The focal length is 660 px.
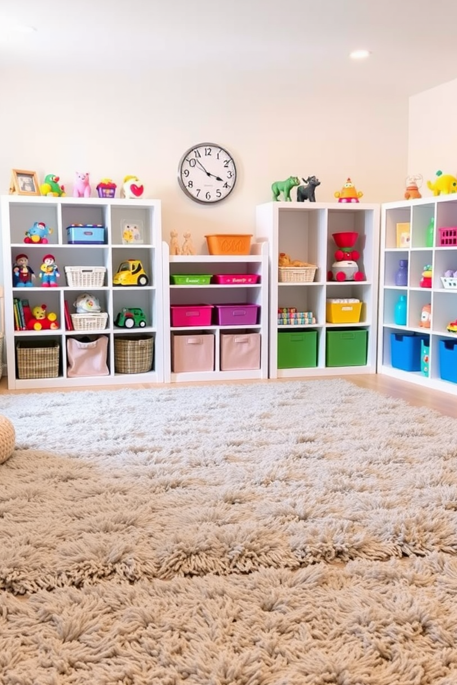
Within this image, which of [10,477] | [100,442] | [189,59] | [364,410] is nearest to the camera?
[10,477]

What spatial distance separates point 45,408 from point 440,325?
2627mm

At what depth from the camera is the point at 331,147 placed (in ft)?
17.0

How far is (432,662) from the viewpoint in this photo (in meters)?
1.38

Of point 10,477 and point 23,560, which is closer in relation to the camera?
point 23,560

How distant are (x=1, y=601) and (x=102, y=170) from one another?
12.1 feet

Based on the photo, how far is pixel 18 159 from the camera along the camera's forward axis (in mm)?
4629

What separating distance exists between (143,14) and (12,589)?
119 inches

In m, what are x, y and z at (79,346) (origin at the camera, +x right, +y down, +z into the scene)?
(-1.02, 0.02, 4.55)

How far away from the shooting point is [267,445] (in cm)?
294

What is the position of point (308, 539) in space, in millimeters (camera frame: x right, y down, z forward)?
(232, 572, 1931)

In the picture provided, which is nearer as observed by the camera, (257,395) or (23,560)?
(23,560)

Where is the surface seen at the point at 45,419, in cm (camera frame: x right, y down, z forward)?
(-95, 40, 344)

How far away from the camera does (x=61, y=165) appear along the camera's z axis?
4.70 m

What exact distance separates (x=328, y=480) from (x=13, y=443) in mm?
1288

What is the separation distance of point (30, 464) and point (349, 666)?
5.47ft

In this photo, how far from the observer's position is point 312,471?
8.43ft

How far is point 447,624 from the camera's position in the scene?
4.97 ft

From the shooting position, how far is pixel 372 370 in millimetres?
5068

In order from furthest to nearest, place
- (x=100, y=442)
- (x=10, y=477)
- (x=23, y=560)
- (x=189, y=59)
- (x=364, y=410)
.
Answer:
(x=189, y=59), (x=364, y=410), (x=100, y=442), (x=10, y=477), (x=23, y=560)

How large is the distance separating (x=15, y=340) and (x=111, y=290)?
79 cm

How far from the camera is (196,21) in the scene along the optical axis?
364 cm

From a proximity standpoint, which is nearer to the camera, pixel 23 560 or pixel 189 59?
pixel 23 560
